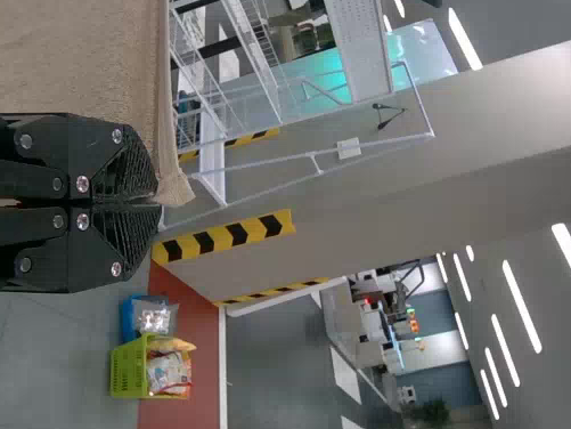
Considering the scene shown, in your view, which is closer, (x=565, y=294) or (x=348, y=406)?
(x=565, y=294)

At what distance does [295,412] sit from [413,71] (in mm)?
3209

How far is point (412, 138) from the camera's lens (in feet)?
6.681

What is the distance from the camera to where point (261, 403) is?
346.9cm

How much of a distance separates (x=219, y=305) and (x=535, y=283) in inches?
149.25

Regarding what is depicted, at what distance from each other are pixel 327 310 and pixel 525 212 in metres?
4.592

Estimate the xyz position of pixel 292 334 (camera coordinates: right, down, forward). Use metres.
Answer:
(0.077, 1.274, 4.797)

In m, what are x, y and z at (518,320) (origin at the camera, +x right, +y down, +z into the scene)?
(3.267, 1.488, 6.150)

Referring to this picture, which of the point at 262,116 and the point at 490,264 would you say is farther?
the point at 490,264

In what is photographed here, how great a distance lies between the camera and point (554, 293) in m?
4.399

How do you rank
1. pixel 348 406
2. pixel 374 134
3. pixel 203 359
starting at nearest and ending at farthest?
pixel 374 134
pixel 203 359
pixel 348 406

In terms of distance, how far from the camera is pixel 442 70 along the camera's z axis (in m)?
2.567

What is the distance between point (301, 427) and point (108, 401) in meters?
2.849

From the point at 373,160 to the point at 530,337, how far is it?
4594mm

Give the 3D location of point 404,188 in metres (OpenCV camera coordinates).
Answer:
(0.580, -0.126, 2.170)

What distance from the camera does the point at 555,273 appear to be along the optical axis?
420.4 cm

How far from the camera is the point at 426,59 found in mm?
2633

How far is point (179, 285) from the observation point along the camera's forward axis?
2.708 m

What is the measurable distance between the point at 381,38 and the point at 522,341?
5.912 m

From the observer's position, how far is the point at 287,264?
267.9cm

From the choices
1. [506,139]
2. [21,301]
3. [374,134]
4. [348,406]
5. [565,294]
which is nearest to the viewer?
[21,301]

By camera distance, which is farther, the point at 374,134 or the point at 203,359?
the point at 203,359

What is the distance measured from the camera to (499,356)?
317.10 inches
